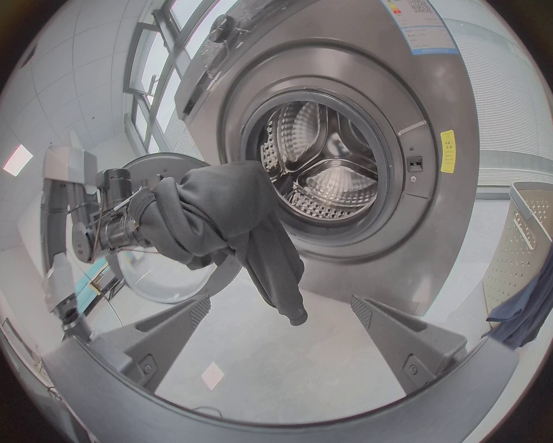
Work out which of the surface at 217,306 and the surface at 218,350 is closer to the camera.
The surface at 218,350 is the nearer one.
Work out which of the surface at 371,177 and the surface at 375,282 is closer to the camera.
The surface at 375,282 is the nearer one.
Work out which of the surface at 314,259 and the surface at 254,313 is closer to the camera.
The surface at 314,259 is the nearer one.
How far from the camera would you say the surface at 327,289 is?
Maybe 46.9 cm.
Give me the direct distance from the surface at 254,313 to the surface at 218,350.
Best guess: 22.7 cm.
